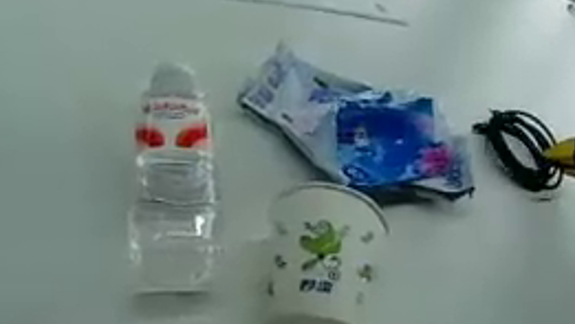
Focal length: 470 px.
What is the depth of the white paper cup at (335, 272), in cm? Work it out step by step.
Physical size ≈ 5.4 cm
Endpoints: (272, 260), (371, 279)
Size in the image = √((371 − 272)² + (279 − 260)²) = 101 px
Depth = focal length × physical size ÷ size in the image = 470 × 5.4 ÷ 101 = 25.1 cm
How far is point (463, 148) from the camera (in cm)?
42.2
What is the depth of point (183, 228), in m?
0.233
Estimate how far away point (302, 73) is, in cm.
44.0
